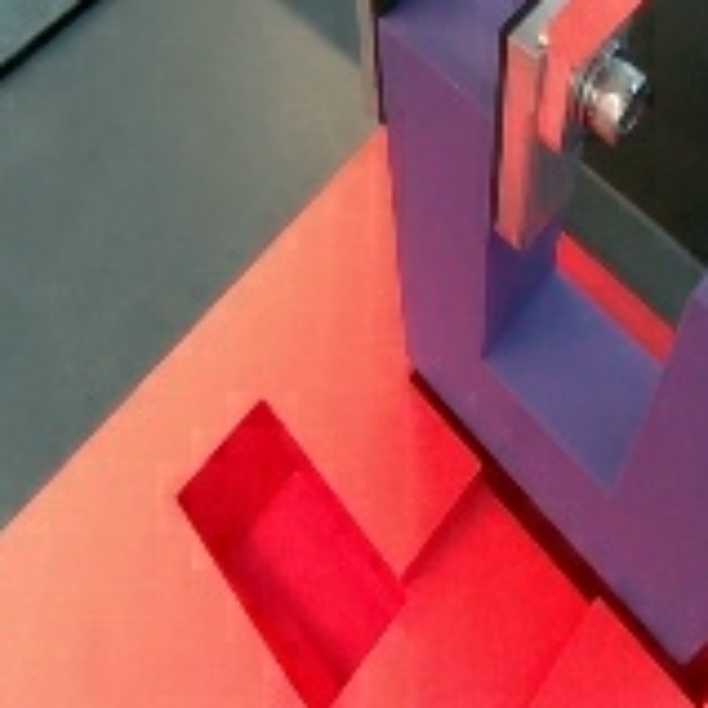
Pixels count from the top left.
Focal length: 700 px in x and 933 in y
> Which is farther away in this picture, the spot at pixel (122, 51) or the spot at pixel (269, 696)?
the spot at pixel (122, 51)
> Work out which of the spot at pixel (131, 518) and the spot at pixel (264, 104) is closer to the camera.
the spot at pixel (131, 518)
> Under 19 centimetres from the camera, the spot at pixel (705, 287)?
yes
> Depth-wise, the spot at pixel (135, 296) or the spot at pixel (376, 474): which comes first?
the spot at pixel (376, 474)
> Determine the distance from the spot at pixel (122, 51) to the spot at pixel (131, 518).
around 23.1 centimetres
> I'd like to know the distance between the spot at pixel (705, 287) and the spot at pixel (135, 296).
around 25.7 centimetres
